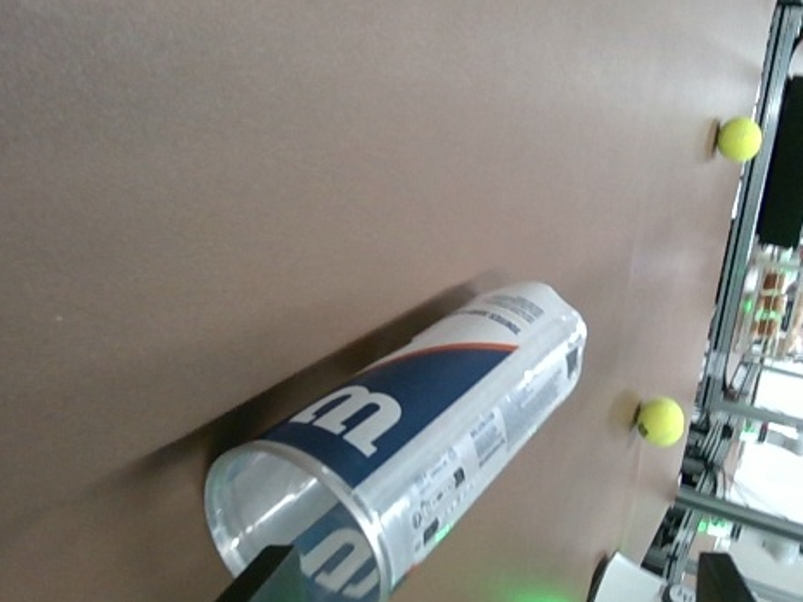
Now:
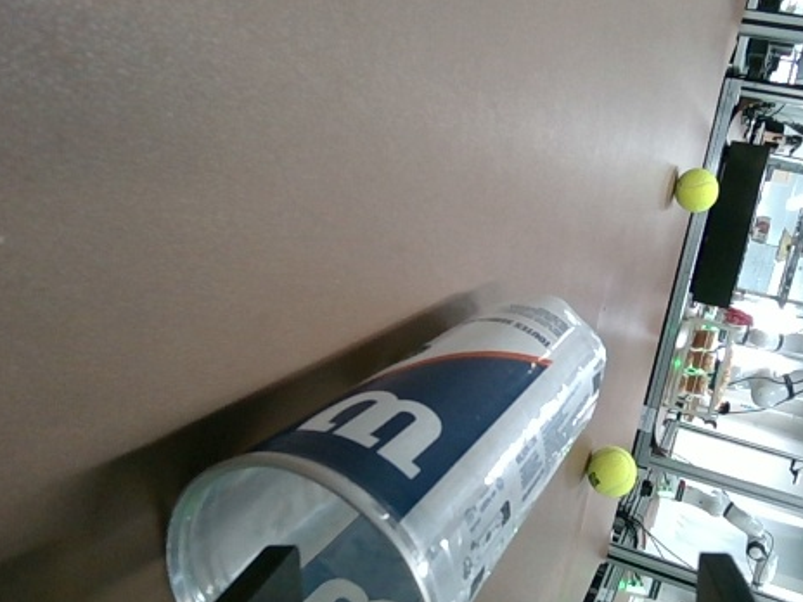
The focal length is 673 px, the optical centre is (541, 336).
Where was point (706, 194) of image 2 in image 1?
[748, 144]
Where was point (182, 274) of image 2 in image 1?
[191, 314]
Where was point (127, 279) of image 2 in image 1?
[149, 325]
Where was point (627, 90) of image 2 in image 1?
[634, 63]
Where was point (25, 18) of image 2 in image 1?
[55, 171]
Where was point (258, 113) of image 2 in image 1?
[237, 186]
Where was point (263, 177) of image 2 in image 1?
[248, 231]
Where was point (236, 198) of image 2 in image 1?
[227, 252]
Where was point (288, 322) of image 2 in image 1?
[285, 335]
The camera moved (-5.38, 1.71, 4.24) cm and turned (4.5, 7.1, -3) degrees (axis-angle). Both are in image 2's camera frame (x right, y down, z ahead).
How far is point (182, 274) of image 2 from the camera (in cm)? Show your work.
Match in image 1: (191, 314)
Lens distortion: small
Without the rotation = (191, 314) rotated by (-4.5, -7.1, 3) degrees = (78, 345)
Shift in x = 78 - 182 = -104 px
Pixels from centre = 78 - 541 = -463 px
Depth = (focal length * move right - pixels from centre * move ahead) / shift = (673 * (-5.38) - (-463) * 4.24) / (-104) = (-3620.74 - (-1963.12)) / (-104) = -1657.62 / (-104) = 15.9 cm
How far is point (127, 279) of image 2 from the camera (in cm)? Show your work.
Match in image 1: (149, 325)
Lens distortion: small
Without the rotation = (149, 325) rotated by (-4.5, -7.1, 3) degrees = (27, 355)
Shift in x = 27 - 127 = -100 px
Pixels from centre = 27 - 541 = -514 px
Depth = (focal length * move right - pixels from centre * move ahead) / shift = (673 * (-5.38) - (-514) * 4.24) / (-100) = (-3620.74 - (-2179.36)) / (-100) = -1441.38 / (-100) = 14.4 cm
